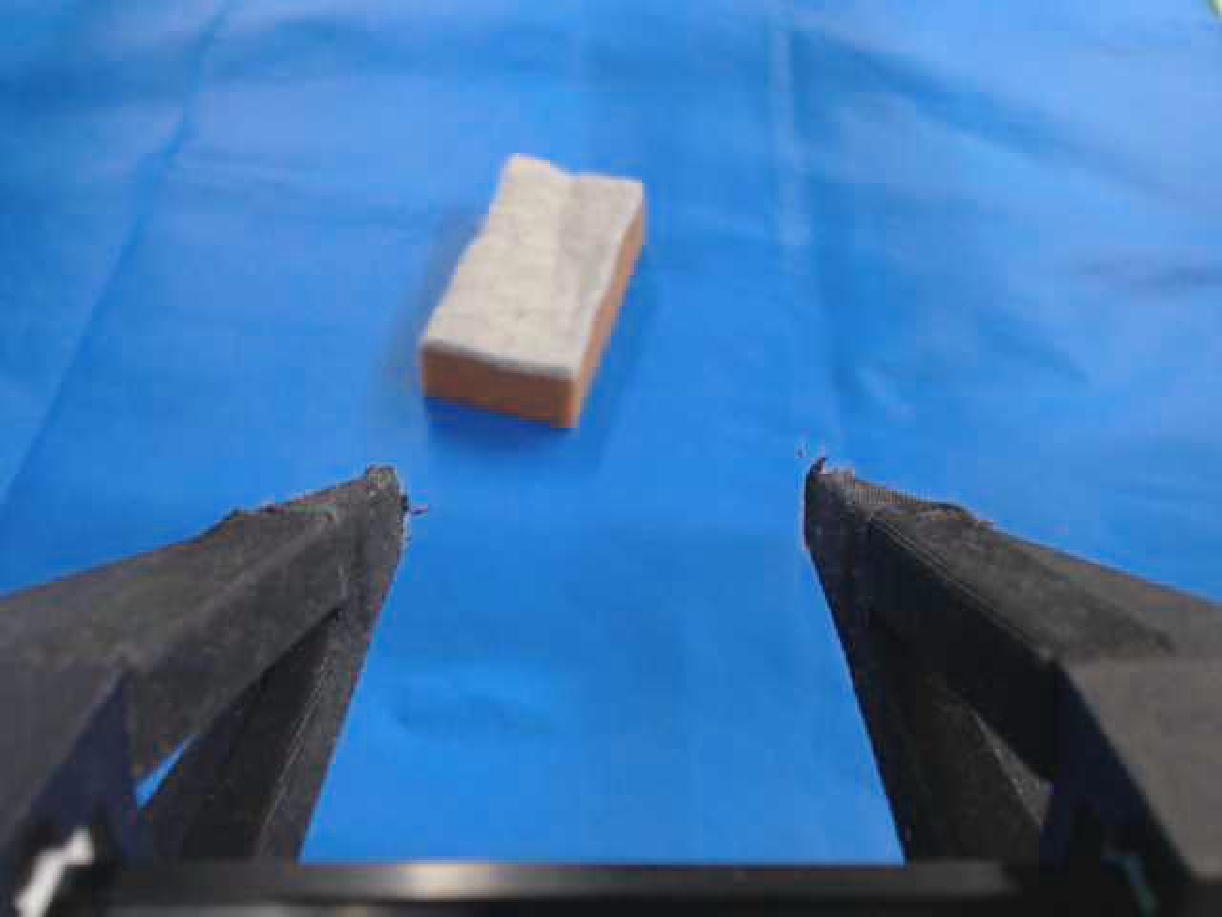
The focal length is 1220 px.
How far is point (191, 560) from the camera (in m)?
0.120
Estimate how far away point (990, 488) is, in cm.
42.8
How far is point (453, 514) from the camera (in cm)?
40.1
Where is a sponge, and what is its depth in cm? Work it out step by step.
Location: (537, 285)
Endpoints: (459, 261), (615, 319)
Apparent size = √((615 − 459)² + (319 − 261)²) = 166 px
Actual size ≈ 6.1 cm
Depth = focal length × actual size / apparent size = 1220 × 6.1 / 166 = 44.8 cm
